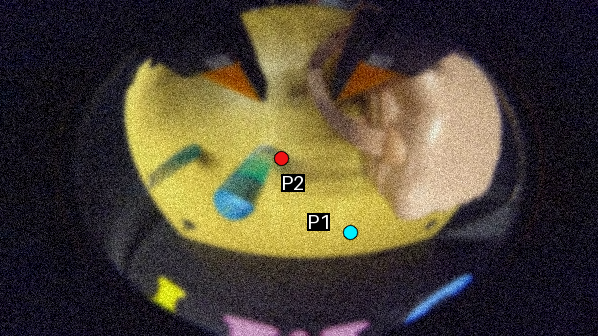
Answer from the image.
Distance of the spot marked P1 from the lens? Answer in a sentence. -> The depth of the spot marked P1 is 33.7 cm.
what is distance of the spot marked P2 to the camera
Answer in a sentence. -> The spot marked P2 has a depth from the camera of 24.6 cm.
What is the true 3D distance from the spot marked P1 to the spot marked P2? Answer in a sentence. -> A straight line from the spot marked P1 to the spot marked P2 would be 28.2 cm long.
